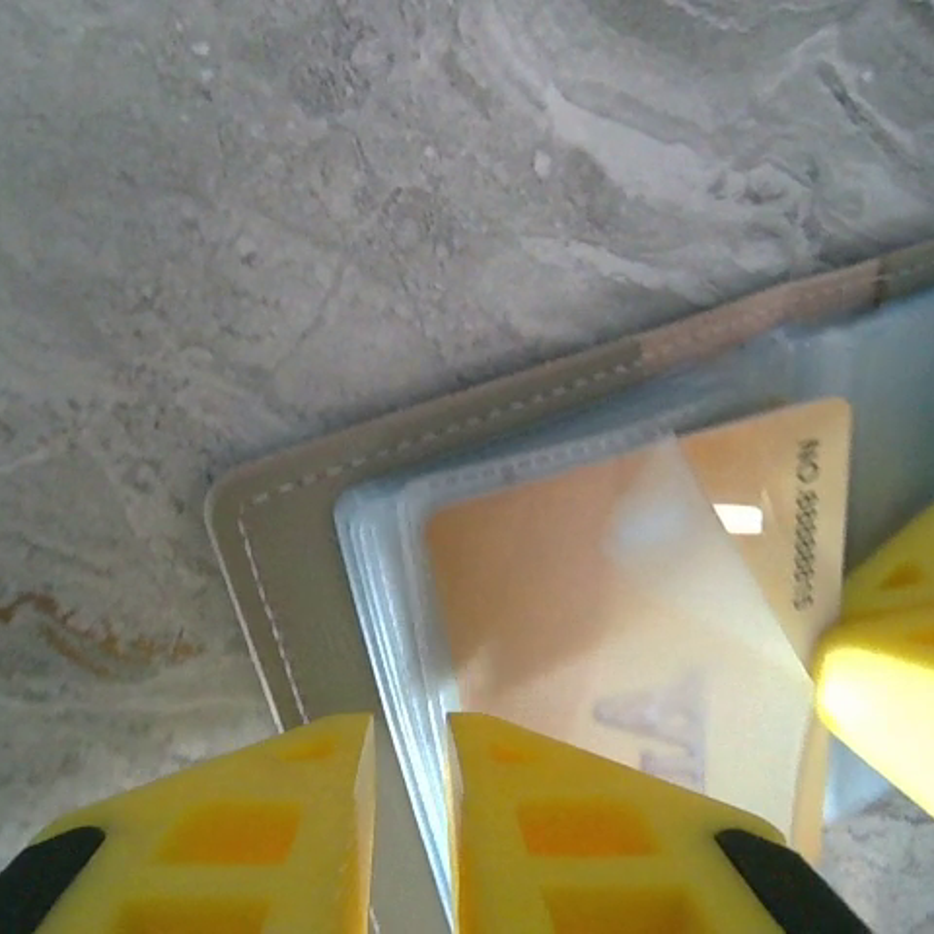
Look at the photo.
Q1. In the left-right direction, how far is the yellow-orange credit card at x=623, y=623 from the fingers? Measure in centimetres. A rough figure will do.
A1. 3 centimetres right

